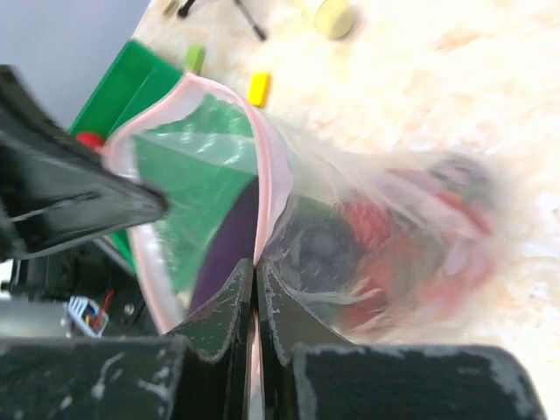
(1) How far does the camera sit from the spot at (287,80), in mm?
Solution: Close to 531 millimetres.
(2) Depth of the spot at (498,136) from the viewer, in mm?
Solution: About 401 millimetres from the camera.
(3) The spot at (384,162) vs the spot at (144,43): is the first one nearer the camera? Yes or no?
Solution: yes
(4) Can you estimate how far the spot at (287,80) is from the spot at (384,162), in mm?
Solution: Estimated: 189 millimetres.
